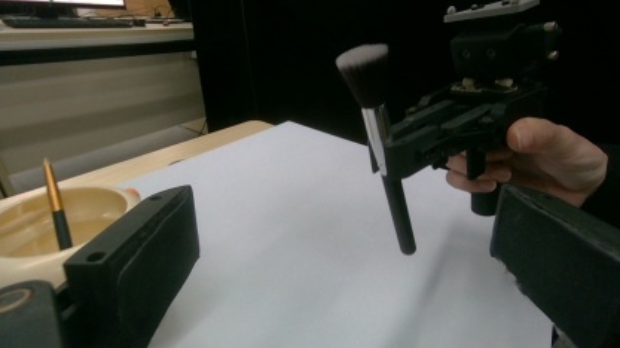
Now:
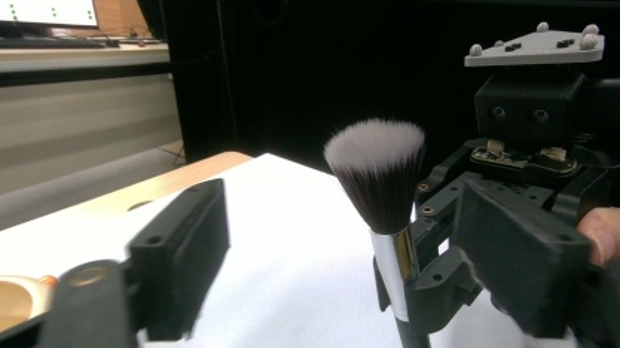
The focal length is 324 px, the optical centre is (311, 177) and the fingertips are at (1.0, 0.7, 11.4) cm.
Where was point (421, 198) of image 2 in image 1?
[409, 114]
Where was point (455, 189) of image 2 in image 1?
[433, 108]
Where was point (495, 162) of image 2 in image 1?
[465, 91]
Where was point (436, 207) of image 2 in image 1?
[416, 117]
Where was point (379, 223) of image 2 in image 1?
[366, 99]
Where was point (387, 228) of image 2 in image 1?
[370, 102]
